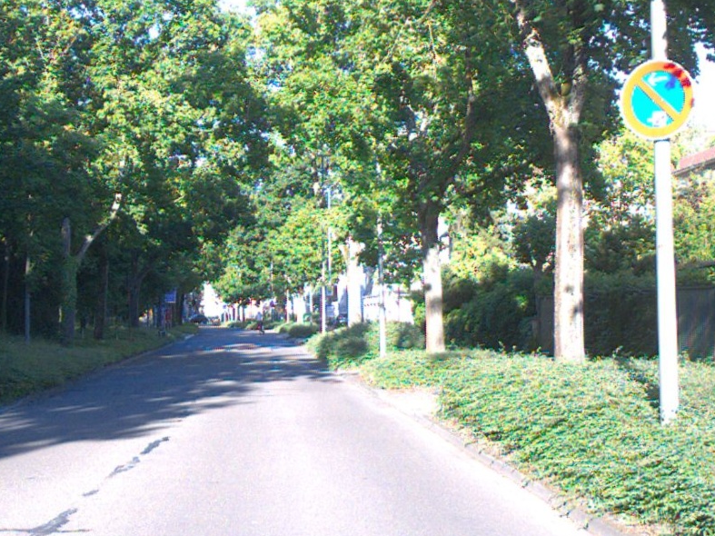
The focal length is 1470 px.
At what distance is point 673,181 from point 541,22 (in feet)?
86.5

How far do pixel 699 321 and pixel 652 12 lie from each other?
943 cm

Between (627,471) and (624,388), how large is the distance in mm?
2369

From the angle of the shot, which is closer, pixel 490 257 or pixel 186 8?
pixel 186 8

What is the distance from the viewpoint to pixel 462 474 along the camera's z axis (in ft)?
46.0

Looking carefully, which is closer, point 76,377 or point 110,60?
point 76,377

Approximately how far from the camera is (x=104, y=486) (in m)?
13.2

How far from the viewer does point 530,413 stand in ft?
47.9

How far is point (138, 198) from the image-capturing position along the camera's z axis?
170 feet

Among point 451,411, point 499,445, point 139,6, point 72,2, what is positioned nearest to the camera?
point 499,445

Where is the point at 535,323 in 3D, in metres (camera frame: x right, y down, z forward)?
(4.99, 1.50, 41.32)

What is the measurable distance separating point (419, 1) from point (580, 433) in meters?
14.9

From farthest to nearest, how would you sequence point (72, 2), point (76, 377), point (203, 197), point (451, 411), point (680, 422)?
point (203, 197) > point (72, 2) > point (76, 377) > point (451, 411) > point (680, 422)

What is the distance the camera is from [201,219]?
6512 cm

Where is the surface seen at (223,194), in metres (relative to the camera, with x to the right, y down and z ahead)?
(-7.14, -3.70, 77.82)

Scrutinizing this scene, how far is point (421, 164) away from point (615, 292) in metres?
5.08

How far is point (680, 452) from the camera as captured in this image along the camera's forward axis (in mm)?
10128

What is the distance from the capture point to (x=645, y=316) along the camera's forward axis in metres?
30.4

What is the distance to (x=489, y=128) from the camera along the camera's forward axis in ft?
100

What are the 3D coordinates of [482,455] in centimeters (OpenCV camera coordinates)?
(138, 197, 1621)

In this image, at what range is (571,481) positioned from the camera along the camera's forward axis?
41.0 ft

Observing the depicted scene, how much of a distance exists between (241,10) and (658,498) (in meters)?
44.1

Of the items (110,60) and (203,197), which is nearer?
(110,60)
